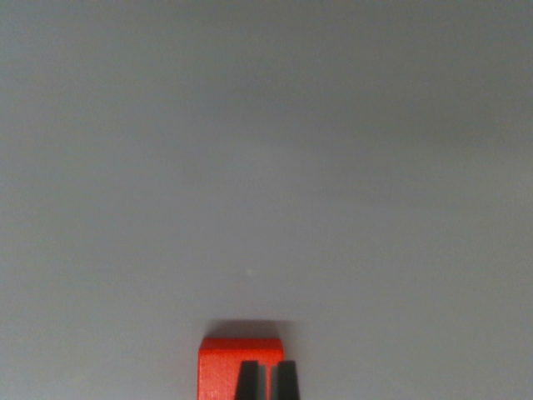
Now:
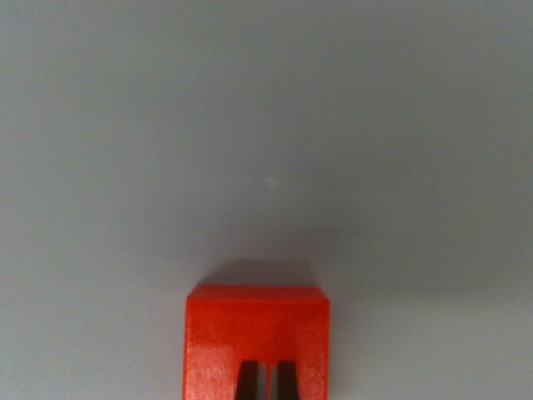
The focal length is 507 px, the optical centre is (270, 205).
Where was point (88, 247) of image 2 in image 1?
[136, 315]
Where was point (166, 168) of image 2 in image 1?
[184, 265]
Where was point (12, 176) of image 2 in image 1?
[89, 273]
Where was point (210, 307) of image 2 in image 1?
[212, 355]
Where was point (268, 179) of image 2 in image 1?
[247, 270]
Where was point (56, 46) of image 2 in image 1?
[116, 193]
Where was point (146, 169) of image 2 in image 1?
[171, 266]
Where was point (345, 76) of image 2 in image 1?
[293, 206]
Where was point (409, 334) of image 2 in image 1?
[336, 365]
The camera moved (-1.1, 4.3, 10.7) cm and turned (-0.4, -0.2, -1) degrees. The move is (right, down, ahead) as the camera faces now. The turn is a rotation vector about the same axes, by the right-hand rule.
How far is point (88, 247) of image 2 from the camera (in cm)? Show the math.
In image 1: (136, 315)
Lens distortion: small
With the camera's turn undone = (136, 315) rotated by (0.4, 0.2, 1) degrees = (136, 309)
Shift in y = 309 - 247 = 62 px
Pixels from centre = 309 - 205 = 104 px
Depth = (focal length * move down - pixels from centre * move ahead) / shift = (507 * 4.3 - 104 * 10.7) / 62 = (2180.1 - 1112.8) / 62 = 1067.3 / 62 = 17.2 cm
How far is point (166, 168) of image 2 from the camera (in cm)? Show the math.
In image 1: (184, 265)
Lens distortion: small
With the camera's turn undone = (184, 265) rotated by (0.4, 0.2, 1) degrees = (185, 260)
Shift in y = 260 - 168 = 92 px
Pixels from centre = 260 - 205 = 55 px
Depth = (focal length * move down - pixels from centre * move ahead) / shift = (507 * 4.3 - 55 * 10.7) / 92 = (2180.1 - 588.5) / 92 = 1591.6 / 92 = 17.3 cm
